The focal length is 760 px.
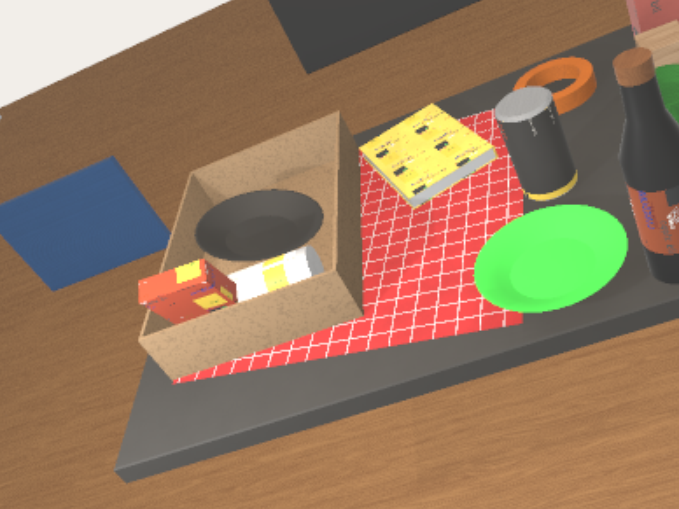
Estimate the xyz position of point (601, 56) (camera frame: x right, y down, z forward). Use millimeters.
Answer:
(374, -282, 1079)

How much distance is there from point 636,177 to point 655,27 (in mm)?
422

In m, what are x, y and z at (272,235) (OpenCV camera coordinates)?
(-0.090, -0.026, 1.022)

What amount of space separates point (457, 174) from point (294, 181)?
0.981 feet

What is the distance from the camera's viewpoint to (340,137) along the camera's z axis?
108.6 cm

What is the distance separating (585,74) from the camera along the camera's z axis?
101.6 cm

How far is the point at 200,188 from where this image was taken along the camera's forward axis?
1.213 meters

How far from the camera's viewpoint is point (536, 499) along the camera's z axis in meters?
1.523

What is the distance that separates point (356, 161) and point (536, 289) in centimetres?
42.4

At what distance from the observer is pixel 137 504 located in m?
2.013

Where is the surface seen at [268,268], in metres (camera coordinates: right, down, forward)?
(-0.086, 0.017, 0.931)

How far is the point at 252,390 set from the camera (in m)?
0.872

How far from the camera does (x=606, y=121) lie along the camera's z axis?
0.959 meters

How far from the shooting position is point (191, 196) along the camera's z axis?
1.172 metres

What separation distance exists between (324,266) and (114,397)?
1.643 meters

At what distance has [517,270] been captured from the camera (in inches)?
32.34
